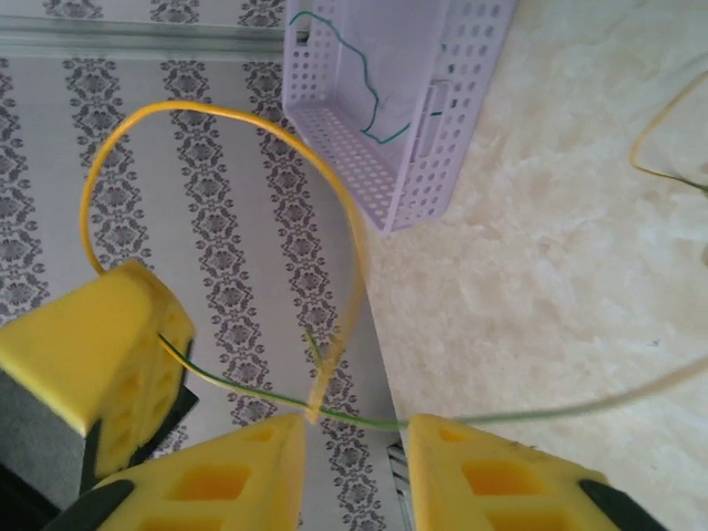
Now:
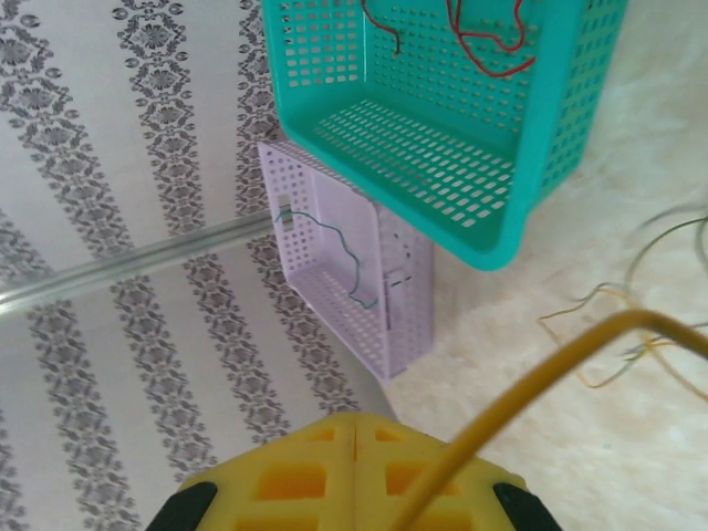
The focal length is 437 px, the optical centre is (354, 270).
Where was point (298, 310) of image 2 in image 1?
[286, 157]
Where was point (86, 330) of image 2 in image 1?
[23, 102]
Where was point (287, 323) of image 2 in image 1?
[270, 168]
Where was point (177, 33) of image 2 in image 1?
out of view
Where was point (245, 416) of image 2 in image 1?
[200, 255]
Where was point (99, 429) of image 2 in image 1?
[22, 222]
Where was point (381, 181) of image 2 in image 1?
out of view
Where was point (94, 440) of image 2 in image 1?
[15, 233]
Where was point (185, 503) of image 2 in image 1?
on the gripper
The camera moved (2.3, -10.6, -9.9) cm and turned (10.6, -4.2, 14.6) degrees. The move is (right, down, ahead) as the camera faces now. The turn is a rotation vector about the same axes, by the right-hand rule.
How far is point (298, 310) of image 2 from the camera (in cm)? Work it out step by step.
Match in image 1: (286, 157)
Lens distortion: small
Corrected for the turn = (286, 157) rotated by (-10.6, 4.2, -14.6) degrees = (304, 256)
Disparity in y = 256 − 310 = -54 px
Pixels from centre = 256 − 270 = -14 px
Depth = (focal length × move down − pixels from centre × move ahead) / disparity = (437 × (-10.6) − (-14) × (-9.9)) / (-54) = (-4632.2 − 138.6) / (-54) = -4770.8 / (-54) = 88.3 cm
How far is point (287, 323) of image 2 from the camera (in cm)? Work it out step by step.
Match in image 1: (270, 168)
Lens distortion: small
Corrected for the turn = (270, 168) rotated by (-10.6, 4.2, -14.6) degrees = (292, 270)
Disparity in y = 270 − 323 = -53 px
Pixels from centre = 270 − 270 = 0 px
Depth = (focal length × move down − pixels from centre × move ahead) / disparity = (437 × (-10.6) − 0 × (-9.9)) / (-53) = (-4632.2 − 0) / (-53) = -4632.2 / (-53) = 87.4 cm
